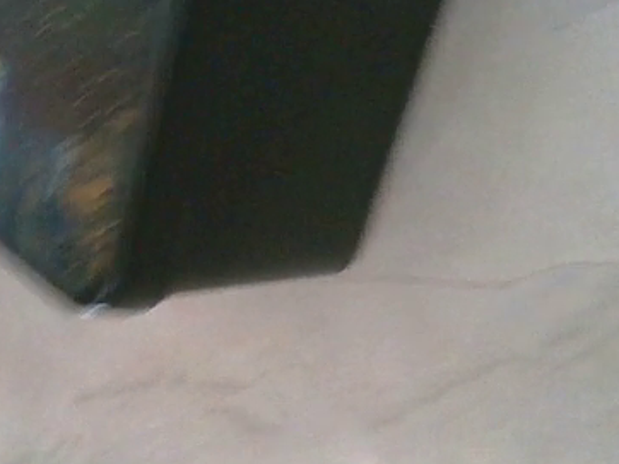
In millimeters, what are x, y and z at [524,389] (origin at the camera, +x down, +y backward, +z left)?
(38, -165, -51)

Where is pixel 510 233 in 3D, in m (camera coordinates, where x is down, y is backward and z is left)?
(0.001, -0.166, -0.047)

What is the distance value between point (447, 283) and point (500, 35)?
0.197ft

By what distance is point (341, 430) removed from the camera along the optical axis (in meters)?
0.196

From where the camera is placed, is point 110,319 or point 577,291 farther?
point 110,319

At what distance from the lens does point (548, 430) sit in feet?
0.529

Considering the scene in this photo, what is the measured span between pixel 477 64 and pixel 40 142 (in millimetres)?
104

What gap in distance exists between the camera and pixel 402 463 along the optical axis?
0.604 ft

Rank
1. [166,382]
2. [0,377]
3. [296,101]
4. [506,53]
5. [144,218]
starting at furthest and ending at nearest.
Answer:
1. [0,377]
2. [166,382]
3. [506,53]
4. [296,101]
5. [144,218]

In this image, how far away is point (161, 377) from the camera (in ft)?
0.796

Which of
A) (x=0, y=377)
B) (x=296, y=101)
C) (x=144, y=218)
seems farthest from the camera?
(x=0, y=377)

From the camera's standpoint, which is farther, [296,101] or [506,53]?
[506,53]

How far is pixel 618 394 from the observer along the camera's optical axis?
0.153m

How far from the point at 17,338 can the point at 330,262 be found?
193mm

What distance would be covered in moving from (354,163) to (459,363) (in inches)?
2.26

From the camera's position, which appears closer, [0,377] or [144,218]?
[144,218]

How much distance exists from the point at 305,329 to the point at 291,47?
0.094 metres

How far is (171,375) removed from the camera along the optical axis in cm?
23.9

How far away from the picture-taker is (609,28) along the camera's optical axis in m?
0.153

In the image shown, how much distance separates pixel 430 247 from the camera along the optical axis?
0.178m

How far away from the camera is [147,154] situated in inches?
4.61

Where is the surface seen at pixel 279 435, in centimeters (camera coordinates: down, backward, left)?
(6.5, -21.0, 0.9)

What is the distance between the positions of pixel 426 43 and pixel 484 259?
55 millimetres
